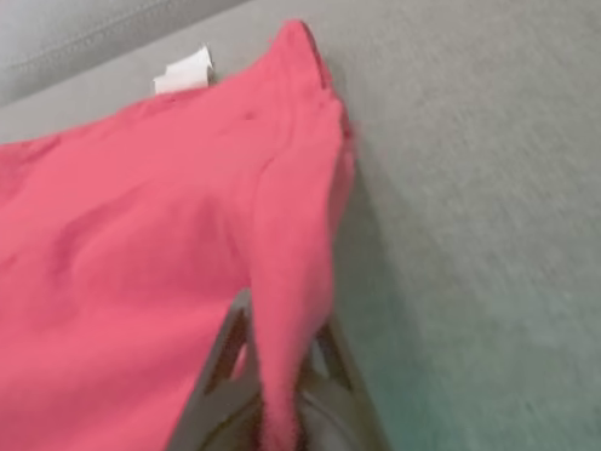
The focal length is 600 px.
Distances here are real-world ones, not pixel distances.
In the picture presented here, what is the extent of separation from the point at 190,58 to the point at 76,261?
16.0cm

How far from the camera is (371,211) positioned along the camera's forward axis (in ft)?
0.67

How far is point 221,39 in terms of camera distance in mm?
334

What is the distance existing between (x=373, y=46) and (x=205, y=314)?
15.7cm

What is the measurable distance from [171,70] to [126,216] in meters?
0.14

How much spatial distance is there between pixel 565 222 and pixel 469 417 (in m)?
0.07

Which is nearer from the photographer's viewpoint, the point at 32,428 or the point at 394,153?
the point at 32,428

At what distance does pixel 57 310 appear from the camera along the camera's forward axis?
187 mm

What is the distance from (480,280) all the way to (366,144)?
2.90 inches

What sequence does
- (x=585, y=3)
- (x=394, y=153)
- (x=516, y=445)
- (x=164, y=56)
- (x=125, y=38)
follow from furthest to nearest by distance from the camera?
(x=125, y=38), (x=164, y=56), (x=585, y=3), (x=394, y=153), (x=516, y=445)

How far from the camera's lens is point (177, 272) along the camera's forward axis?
17.9 cm

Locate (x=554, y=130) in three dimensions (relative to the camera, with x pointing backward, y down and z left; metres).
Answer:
(-0.204, -0.032, -0.084)

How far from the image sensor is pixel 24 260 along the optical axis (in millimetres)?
202

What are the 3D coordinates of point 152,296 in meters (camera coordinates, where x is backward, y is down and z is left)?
(-0.180, 0.022, 0.046)

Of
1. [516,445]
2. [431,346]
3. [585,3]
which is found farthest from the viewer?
[585,3]

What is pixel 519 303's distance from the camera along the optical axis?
0.17 meters

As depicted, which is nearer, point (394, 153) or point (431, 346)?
point (431, 346)

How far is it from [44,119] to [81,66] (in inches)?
7.25

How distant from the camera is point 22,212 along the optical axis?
249 millimetres

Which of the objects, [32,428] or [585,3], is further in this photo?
[585,3]

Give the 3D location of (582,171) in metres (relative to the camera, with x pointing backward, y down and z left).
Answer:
(-0.190, -0.017, -0.088)

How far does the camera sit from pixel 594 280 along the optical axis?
0.17 meters

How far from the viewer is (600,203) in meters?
0.18
